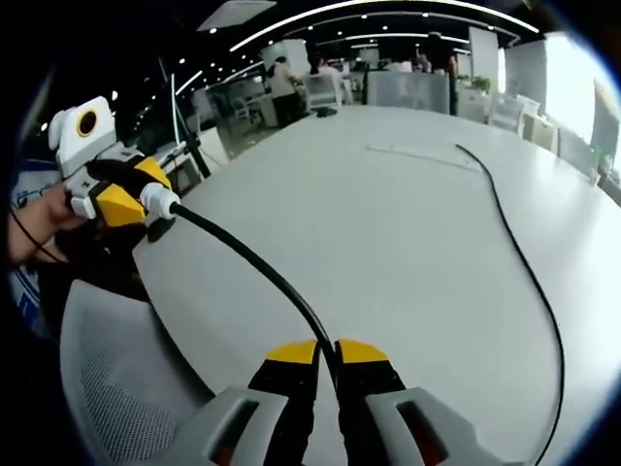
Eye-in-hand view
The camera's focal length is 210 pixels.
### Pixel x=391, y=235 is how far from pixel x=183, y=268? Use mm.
Roughly 348 mm.

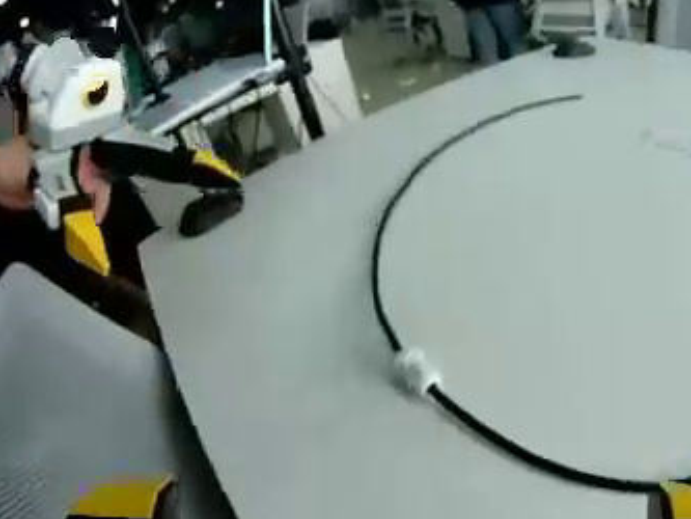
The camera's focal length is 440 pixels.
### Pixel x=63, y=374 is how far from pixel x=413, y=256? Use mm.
Roughly 317 mm.

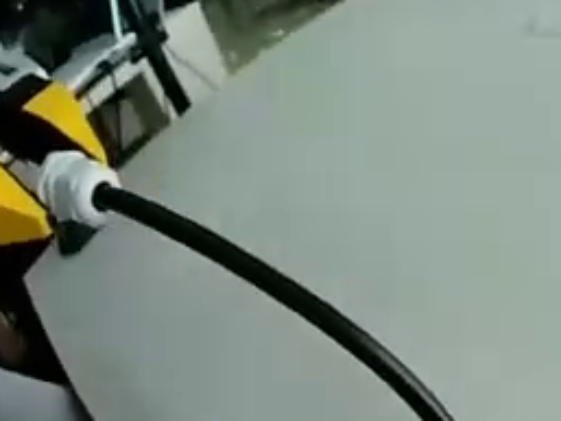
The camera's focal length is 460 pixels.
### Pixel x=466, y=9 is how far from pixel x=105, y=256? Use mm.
Roughly 567 mm.

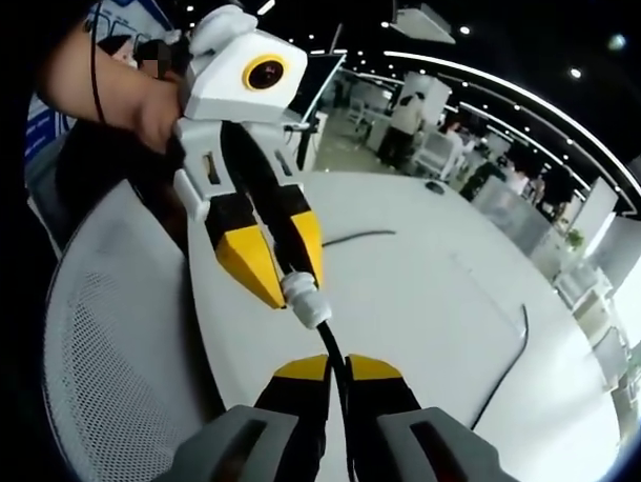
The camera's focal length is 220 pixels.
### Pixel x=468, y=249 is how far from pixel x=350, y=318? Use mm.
Roughly 485 mm.

